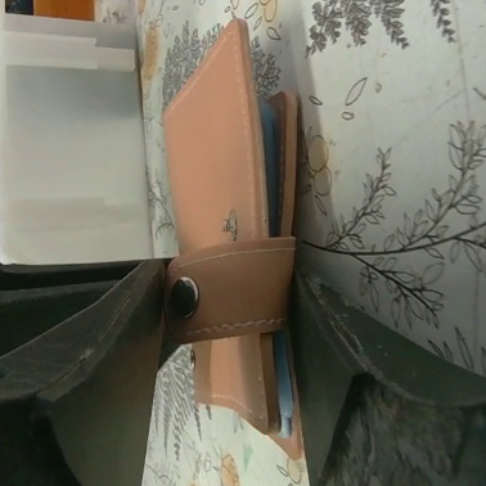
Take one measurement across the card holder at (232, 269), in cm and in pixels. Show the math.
Real size ≈ 10.8 cm
Edge pixels: (229, 25), (234, 410)
Size in pixels = √((234 - 229)² + (410 - 25)²) = 385 px
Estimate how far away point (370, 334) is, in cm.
9.3
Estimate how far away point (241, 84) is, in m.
0.143
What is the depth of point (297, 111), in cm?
15.6
